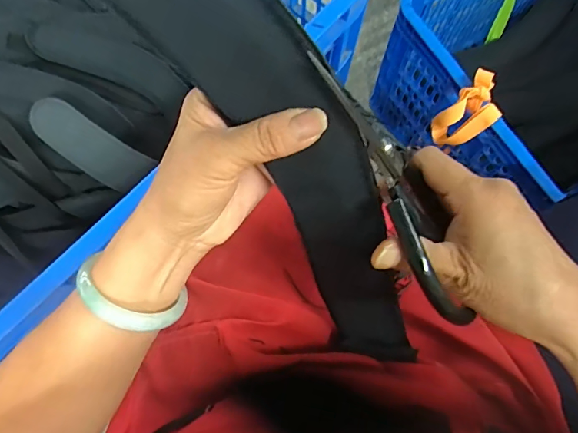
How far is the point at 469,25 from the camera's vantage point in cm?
84.6

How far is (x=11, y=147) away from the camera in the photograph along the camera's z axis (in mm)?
626

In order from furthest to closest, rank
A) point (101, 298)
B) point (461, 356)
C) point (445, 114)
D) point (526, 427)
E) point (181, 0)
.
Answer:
point (445, 114) → point (461, 356) → point (526, 427) → point (101, 298) → point (181, 0)

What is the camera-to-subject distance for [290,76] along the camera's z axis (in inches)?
8.23

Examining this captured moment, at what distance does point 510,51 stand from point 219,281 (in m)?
0.79

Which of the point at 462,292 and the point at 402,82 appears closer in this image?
the point at 462,292

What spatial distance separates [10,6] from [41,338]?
0.64 m

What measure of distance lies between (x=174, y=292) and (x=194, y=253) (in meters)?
0.04

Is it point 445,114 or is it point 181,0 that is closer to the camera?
point 181,0

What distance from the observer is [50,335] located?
0.27 meters

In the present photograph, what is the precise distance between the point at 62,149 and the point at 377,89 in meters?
0.58

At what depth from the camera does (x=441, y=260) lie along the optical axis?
0.783ft

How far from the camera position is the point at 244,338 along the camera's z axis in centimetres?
37.7

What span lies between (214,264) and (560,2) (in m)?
0.90

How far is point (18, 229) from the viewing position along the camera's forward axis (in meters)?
0.71

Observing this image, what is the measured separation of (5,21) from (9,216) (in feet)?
0.99

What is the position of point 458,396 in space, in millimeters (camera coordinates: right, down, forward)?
(132, 141, 338)

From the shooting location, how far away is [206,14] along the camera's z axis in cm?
20.3

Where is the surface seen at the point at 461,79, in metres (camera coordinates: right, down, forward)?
(0.243, -0.194, 0.610)

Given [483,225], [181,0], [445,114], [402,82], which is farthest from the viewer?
[402,82]

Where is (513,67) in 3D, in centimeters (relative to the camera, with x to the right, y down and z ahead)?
(43.6, -29.1, 84.2)

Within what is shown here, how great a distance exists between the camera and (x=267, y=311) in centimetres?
37.8

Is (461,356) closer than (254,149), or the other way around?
(254,149)
